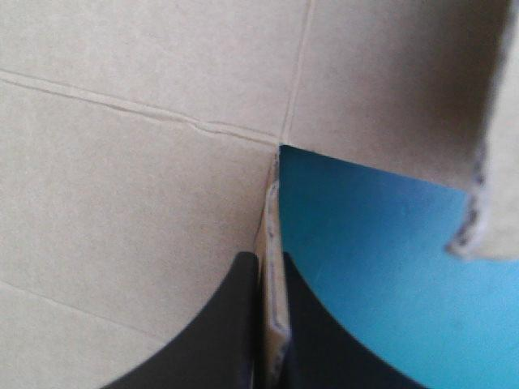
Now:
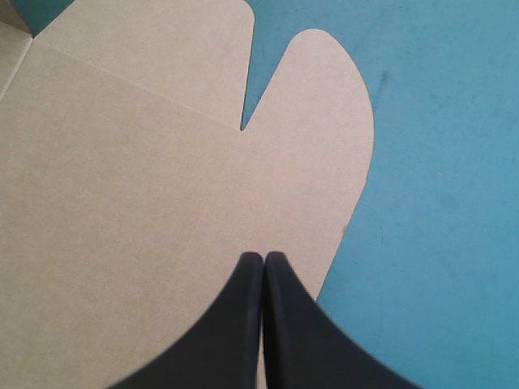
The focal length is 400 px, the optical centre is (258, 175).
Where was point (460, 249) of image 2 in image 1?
out of view
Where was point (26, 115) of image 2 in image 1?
[55, 191]
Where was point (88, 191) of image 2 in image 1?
[153, 340]
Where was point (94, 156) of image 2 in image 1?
[165, 285]
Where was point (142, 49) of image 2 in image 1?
[268, 100]
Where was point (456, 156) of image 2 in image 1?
out of view
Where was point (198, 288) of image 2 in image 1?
out of view
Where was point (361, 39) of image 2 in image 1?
out of view
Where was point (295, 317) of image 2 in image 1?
on the gripper
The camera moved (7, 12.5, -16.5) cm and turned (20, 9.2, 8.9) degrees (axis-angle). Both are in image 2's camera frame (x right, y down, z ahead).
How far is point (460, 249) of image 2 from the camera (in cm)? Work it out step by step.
Match in image 1: out of view, so can't triangulate
Depth ~ 28.7 cm
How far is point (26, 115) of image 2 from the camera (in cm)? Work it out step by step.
Match in image 1: (55, 191)
Lens distortion: small
Without the rotation = (55, 191) rotated by (-20, -9.2, -8.9) degrees = (-43, 395)
Disparity in y = 395 - 115 = 280 px
Pixels from centre = 395 - 175 = 220 px
Depth = (focal length * move down - pixels from centre * move ahead) / disparity = (400 * 12.5 - 220 * (-16.5)) / 280 = (5000 - (-3630)) / 280 = 8630 / 280 = 30.8 cm
